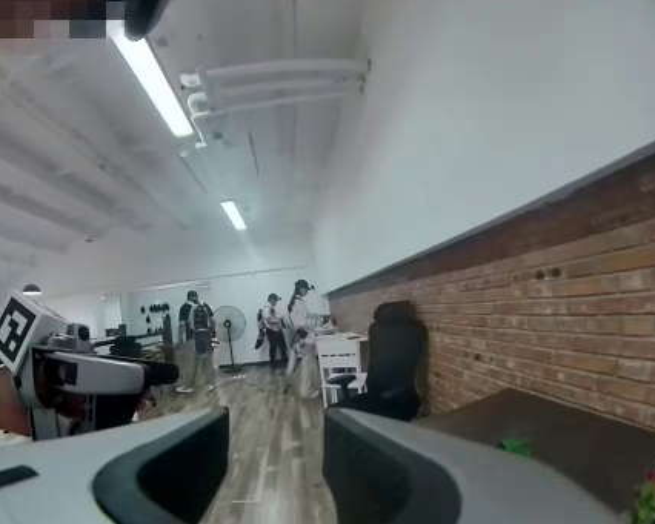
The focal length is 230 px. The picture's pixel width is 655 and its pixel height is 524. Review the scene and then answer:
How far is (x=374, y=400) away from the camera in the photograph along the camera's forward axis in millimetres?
1409

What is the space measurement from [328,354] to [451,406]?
1.105 metres

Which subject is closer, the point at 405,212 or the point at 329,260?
the point at 405,212

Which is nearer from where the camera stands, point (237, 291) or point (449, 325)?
point (449, 325)

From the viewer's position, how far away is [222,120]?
2.022 metres

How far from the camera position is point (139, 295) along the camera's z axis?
3.748 meters

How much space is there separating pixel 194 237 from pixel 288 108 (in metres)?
3.345

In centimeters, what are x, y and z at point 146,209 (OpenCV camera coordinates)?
(-325.0, -109.9, 347.6)

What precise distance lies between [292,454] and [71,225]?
206.77 inches

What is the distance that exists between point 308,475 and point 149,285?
14.761ft

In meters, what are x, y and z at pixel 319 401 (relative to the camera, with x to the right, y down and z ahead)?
(-0.048, 1.748, 2.605)

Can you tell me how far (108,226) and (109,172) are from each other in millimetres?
2038

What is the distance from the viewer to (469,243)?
43.84 inches

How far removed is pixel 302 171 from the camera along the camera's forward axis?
128.67 inches

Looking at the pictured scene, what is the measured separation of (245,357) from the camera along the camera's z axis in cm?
428.1

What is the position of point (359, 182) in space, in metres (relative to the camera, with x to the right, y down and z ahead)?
(0.294, -0.722, 2.128)

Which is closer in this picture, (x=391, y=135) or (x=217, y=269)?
(x=391, y=135)

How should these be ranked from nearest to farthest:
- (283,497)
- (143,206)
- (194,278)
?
(283,497), (143,206), (194,278)

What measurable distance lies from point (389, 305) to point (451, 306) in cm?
54.9

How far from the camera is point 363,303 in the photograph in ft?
9.171

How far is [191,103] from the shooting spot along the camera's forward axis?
1412mm

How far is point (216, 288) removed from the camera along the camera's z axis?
432.2 cm

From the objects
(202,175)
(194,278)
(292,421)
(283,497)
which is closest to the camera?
(283,497)
